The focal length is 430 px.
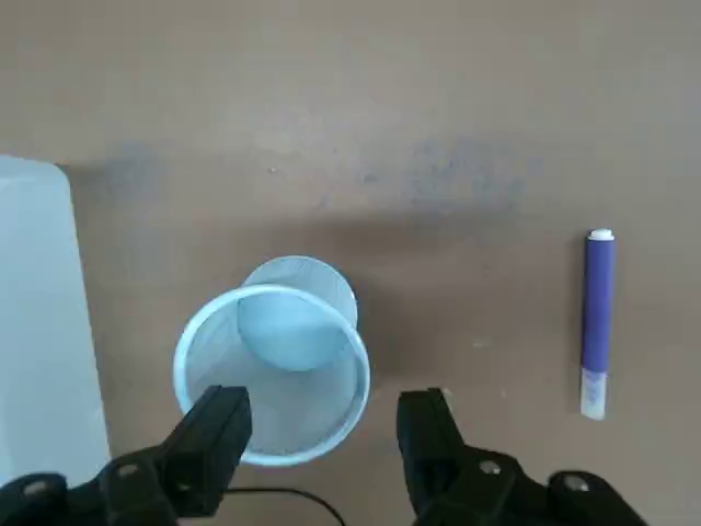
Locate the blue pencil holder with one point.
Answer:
(273,368)

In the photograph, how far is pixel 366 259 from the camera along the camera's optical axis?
281mm

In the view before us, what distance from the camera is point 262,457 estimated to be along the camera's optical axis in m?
0.200

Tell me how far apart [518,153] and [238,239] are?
0.189m

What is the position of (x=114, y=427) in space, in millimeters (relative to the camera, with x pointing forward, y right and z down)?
(303, -172, 116)

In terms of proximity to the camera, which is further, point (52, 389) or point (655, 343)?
point (655, 343)

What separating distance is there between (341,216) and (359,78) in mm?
85

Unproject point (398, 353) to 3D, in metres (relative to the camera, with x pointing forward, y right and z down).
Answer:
(0.294, 0.031, 0.060)

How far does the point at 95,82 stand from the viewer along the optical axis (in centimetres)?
25.6

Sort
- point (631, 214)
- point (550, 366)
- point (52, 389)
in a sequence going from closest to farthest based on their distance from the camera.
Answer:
point (52, 389) < point (631, 214) < point (550, 366)

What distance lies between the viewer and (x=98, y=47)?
0.829 ft

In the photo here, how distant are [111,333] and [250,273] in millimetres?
106

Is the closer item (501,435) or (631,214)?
(631,214)

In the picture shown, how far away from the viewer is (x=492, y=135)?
26.6cm

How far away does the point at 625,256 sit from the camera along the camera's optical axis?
283 millimetres

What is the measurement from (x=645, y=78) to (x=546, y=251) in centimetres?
12.1

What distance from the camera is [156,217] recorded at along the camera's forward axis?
273 millimetres

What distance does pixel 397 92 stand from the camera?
261 mm
